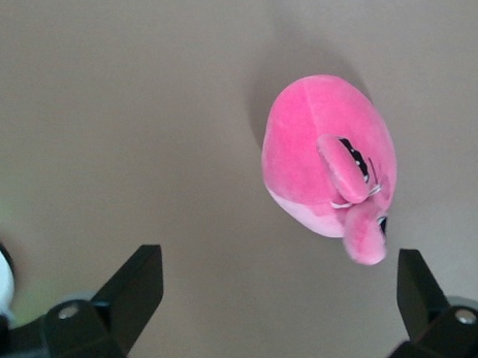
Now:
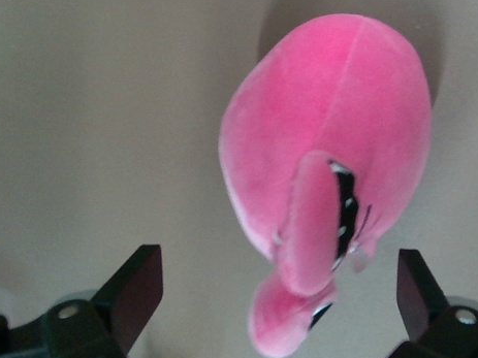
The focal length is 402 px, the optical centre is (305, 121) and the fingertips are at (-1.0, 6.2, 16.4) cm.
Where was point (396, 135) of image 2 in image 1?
[356, 116]
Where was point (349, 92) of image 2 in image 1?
[319, 111]
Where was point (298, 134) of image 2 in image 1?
[309, 144]
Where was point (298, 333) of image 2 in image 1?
[378, 235]
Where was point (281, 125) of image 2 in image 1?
[298, 146]
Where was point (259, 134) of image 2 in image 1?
[291, 160]
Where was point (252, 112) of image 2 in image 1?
[279, 156]
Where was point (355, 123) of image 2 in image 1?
[331, 121]
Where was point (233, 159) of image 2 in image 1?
[285, 186]
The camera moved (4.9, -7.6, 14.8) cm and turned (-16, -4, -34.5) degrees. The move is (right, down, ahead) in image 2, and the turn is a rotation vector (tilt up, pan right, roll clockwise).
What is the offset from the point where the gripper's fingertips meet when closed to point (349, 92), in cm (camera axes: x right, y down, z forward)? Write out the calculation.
In image 1: (319, 111)
Lens distortion: small
Corrected for the turn = (319, 111) rotated by (16, 4, 34.5) degrees = (384, 20)
Disparity in y = 20 - 92 = -72 px
Pixels from centre = 20 - 121 = -101 px
Depth = (focal length * move down - pixels from centre * move ahead) / disparity = (402 * (-7.6) - (-101) * 14.8) / (-72) = (-3055.2 - (-1494.8)) / (-72) = -1560.4 / (-72) = 21.7 cm
Right of the camera = (x - centre x) * depth / focal length = (349 - 305) * 21.7 / 402 = 2.4 cm
Down from the camera = (y - centre y) * depth / focal length = (92 - 121) * 21.7 / 402 = -1.6 cm
Offset = (right, down, depth) - fingertips = (2.4, -1.6, 21.7) - (-1.0, 6.2, 16.4) = (3.4, -7.8, 5.3) cm
If I closed now, would that point be between the fingertips? no
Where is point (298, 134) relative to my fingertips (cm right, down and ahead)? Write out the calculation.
In image 1: (309, 144)
Lens distortion: small
Corrected for the turn = (309, 144) rotated by (16, 4, 34.5) degrees = (355, 44)
Disparity in y = 44 - 134 = -90 px
Pixels from centre = 44 - 121 = -77 px
Depth = (focal length * move down - pixels from centre * move ahead) / disparity = (402 * (-7.6) - (-77) * 14.8) / (-90) = (-3055.2 - (-1139.6)) / (-90) = -1915.6 / (-90) = 21.3 cm
Right of the camera = (x - centre x) * depth / focal length = (298 - 305) * 21.3 / 402 = -0.4 cm
Down from the camera = (y - centre y) * depth / focal length = (134 - 121) * 21.3 / 402 = 0.7 cm
Offset = (right, down, depth) - fingertips = (-0.4, 0.7, 21.3) - (-1.0, 6.2, 16.4) = (0.6, -5.5, 4.9) cm
If I closed now, would that point be between the fingertips? no
